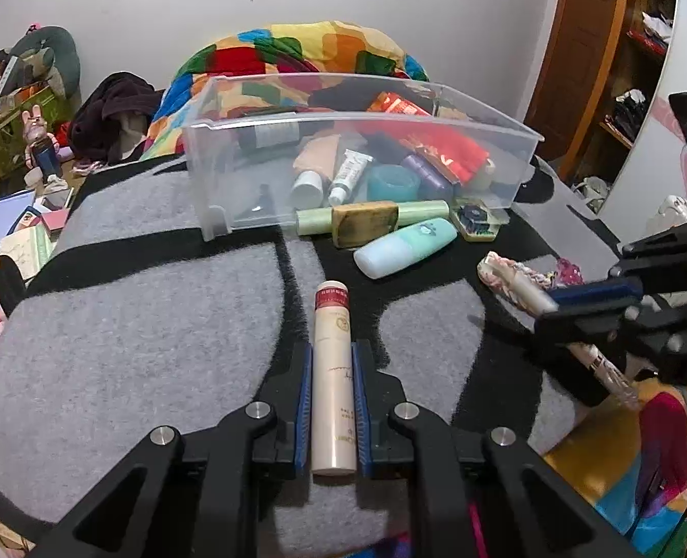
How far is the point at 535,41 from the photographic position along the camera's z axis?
1.508m

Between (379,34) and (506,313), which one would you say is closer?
(506,313)

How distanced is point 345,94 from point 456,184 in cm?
16.0

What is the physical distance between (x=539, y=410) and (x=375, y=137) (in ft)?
0.558

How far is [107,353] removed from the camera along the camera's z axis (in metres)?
0.118

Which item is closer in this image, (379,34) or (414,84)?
(414,84)

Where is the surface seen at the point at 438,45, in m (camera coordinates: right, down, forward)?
(0.617, -1.470, 1.527)

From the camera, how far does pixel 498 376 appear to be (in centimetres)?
13.2

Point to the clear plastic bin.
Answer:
(232, 166)

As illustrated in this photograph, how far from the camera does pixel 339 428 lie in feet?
0.302

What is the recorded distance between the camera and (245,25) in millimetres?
1186

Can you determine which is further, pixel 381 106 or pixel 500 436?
pixel 381 106

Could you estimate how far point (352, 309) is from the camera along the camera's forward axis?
0.155m

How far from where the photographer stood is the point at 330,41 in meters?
0.733

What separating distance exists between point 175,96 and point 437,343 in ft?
2.702

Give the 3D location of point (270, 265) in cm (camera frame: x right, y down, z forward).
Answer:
(-4.1, -0.7, 17.2)

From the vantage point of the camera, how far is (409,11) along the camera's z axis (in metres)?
1.309

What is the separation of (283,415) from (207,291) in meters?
0.099

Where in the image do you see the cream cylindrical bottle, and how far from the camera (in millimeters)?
(331, 376), 107 millimeters
